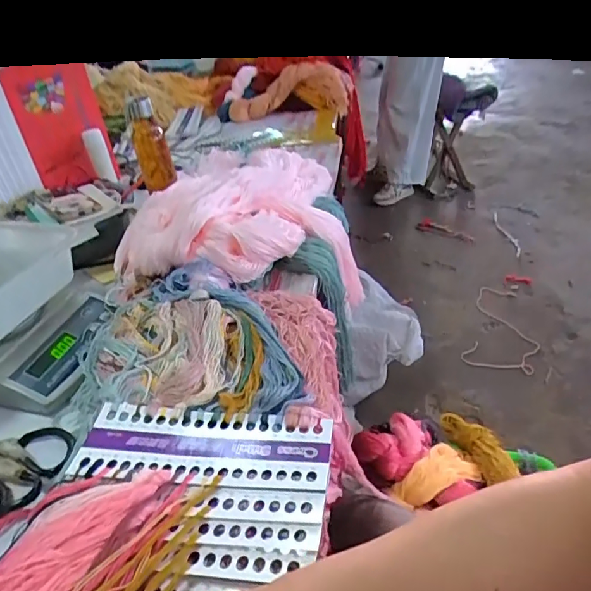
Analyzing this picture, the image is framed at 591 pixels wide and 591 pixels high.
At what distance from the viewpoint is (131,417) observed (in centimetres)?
49.4

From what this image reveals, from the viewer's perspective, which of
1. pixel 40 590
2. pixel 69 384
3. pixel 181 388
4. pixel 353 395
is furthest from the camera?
pixel 353 395

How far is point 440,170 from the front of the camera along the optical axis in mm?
2267

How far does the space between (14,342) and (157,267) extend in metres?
0.207

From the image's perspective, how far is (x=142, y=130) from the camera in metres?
0.898

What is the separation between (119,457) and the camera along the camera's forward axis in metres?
0.456

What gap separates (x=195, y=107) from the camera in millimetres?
1520

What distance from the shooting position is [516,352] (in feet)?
4.781

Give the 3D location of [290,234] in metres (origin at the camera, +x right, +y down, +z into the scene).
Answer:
(-0.008, -0.092, 0.723)

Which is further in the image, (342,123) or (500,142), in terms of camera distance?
(500,142)

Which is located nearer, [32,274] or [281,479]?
[281,479]

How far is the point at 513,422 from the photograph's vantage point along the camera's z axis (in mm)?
1299

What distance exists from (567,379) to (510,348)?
175 mm

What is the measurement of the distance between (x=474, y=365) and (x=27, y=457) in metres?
1.231

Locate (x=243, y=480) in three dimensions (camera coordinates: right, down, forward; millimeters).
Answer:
(-46, 163, 423)

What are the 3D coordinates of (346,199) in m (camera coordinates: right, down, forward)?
(0.228, -0.429, 2.148)

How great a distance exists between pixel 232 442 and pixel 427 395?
3.247ft

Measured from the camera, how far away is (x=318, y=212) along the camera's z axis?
856 mm

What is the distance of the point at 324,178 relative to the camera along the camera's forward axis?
1.010m

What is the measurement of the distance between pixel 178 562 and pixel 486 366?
49.33 inches

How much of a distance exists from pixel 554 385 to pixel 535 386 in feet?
0.169

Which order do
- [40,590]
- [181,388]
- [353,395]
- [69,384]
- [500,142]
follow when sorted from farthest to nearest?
[500,142]
[353,395]
[69,384]
[181,388]
[40,590]

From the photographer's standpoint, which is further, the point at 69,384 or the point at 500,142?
the point at 500,142
